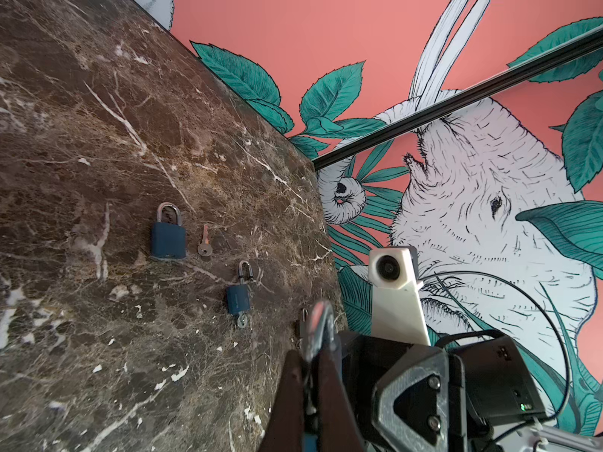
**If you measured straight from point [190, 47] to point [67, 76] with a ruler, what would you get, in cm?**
27.8 cm

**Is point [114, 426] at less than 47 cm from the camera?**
yes

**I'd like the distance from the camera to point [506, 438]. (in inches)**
8.8 in

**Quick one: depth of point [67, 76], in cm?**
26.2 cm

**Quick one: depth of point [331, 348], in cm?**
9.4 cm

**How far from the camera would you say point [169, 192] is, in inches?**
13.1 in

